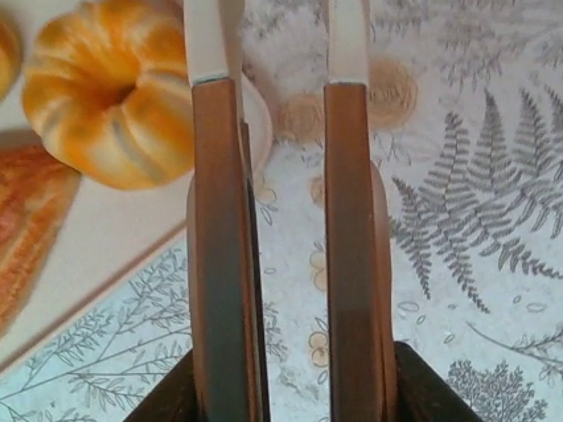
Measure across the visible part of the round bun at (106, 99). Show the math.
Real span ~ 8.8 cm
Opposite edges: (94, 0), (118, 189)
Span in pixels = sqrt((118 - 94)**2 + (189 - 0)**2) = 191 px
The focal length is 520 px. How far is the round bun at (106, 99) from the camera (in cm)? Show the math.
Depth = focal length * real span / span in pixels = 520 * 8.8 / 191 = 24.0 cm
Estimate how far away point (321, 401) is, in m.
0.240
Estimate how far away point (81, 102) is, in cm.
23.1
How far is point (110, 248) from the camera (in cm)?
25.9
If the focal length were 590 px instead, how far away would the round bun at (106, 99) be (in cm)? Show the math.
Depth = focal length * real span / span in pixels = 590 * 8.8 / 191 = 27.2 cm
